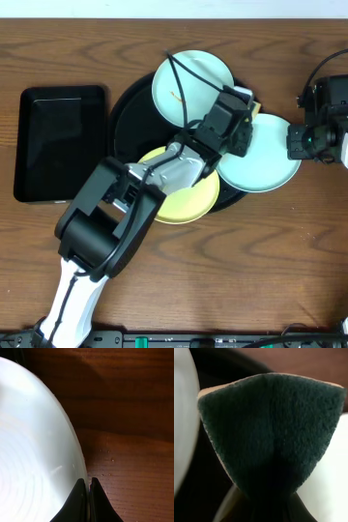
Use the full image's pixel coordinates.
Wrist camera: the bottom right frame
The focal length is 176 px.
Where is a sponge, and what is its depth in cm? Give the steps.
Pixel: (272, 430)
Edges: (216, 453), (337, 420)
Apparent size = √((337 - 216)² + (453 - 420)²) = 125 px
Actual size ≈ 4.8 cm
Depth = focal length × actual size / apparent size = 176 × 4.8 / 125 = 6.8 cm
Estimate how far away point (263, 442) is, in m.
0.069
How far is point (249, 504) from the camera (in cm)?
7.4
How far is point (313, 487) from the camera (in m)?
0.113
